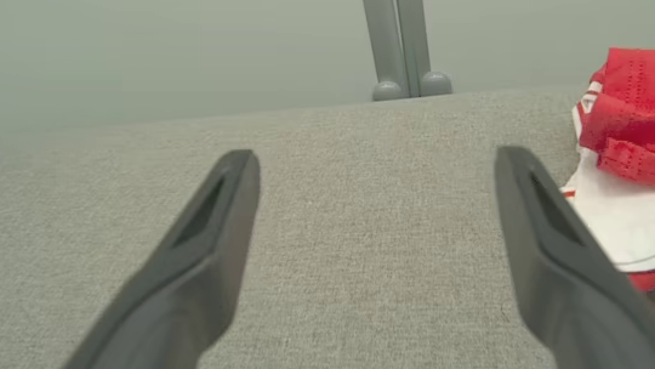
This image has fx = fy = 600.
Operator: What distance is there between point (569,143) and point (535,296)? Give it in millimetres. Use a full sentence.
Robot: The 3D distance between point (569,143) and point (535,296) comes to 282 mm.
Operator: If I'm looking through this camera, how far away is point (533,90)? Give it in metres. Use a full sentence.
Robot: Looking through the camera, point (533,90) is about 0.410 m away.
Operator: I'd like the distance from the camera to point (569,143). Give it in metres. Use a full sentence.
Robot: The estimated depth of point (569,143) from the camera is 0.342 m.
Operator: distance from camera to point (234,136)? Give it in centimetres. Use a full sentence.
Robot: Point (234,136) sits 42.3 cm from the camera.
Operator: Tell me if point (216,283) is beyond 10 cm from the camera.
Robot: No
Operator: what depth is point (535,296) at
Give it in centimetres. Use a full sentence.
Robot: From the lens, point (535,296) is about 8.6 cm away.
